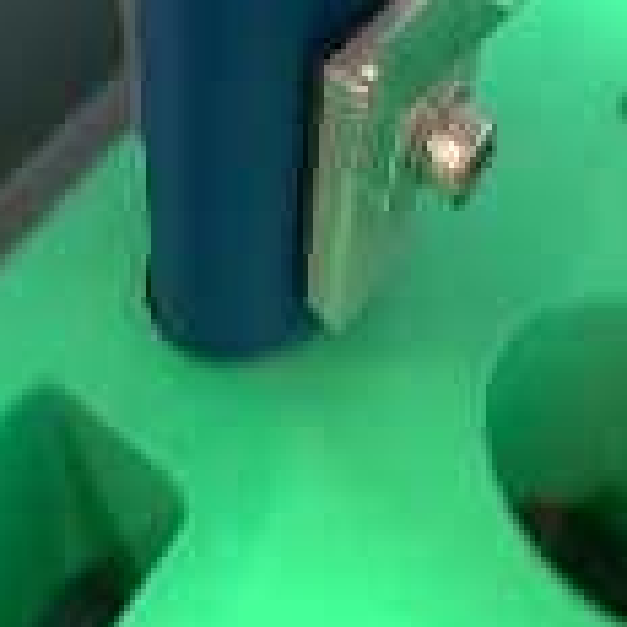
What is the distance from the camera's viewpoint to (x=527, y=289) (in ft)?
0.535

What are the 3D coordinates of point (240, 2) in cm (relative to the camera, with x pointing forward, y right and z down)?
(10.8, -1.0, -3.0)

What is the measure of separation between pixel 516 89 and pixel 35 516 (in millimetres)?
125

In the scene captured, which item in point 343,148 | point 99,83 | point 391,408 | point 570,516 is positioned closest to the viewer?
point 343,148

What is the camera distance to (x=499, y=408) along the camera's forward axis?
16.6 cm

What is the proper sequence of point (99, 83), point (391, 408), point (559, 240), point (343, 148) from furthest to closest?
1. point (99, 83)
2. point (559, 240)
3. point (391, 408)
4. point (343, 148)

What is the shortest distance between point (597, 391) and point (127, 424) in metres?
0.095

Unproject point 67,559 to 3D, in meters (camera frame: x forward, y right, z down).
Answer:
(0.174, -0.052, 0.039)

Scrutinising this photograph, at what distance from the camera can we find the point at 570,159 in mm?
184

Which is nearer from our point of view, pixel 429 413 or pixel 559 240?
pixel 429 413

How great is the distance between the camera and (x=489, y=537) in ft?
0.439

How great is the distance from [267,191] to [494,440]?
0.225 feet

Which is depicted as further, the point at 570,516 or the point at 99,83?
the point at 99,83

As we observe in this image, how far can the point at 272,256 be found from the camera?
136 millimetres

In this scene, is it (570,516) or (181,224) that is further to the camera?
(570,516)

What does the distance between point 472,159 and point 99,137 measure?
6.42 inches

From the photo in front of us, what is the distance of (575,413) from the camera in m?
0.181

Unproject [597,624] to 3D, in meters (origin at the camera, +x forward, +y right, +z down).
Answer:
(0.127, 0.041, 0.034)

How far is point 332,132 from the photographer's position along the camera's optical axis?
0.119m

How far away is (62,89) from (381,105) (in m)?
0.164

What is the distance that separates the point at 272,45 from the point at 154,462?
0.056m

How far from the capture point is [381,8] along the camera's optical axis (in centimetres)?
11.8

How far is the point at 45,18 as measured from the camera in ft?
0.796
